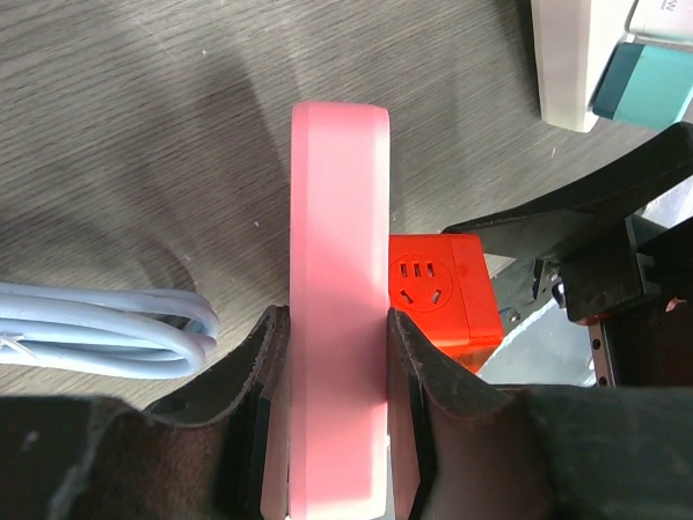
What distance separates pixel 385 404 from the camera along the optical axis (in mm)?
137

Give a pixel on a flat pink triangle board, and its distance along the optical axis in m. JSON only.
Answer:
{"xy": [340, 210], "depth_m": 0.132}

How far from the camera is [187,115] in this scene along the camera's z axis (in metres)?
0.169

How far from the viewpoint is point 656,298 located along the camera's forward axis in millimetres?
211

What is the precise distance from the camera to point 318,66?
7.52 inches

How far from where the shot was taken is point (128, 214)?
0.572 ft

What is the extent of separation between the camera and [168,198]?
18.1 cm

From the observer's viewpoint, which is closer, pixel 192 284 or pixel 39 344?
pixel 39 344

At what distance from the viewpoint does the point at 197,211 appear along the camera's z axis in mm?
192

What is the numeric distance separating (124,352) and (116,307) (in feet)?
0.097

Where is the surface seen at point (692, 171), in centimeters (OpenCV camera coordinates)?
(14.4, -3.7, 18.6)

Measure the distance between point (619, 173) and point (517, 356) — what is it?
1.219 ft

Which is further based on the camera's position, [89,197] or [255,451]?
[89,197]

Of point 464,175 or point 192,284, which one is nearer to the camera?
point 192,284

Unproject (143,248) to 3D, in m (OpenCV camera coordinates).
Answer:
(-0.083, -0.005, 0.185)

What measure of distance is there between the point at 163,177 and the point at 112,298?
0.163ft

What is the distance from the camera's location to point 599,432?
3.2cm

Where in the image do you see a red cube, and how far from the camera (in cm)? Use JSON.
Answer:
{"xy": [442, 291], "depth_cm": 20.5}

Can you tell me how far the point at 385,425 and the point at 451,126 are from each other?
0.603ft
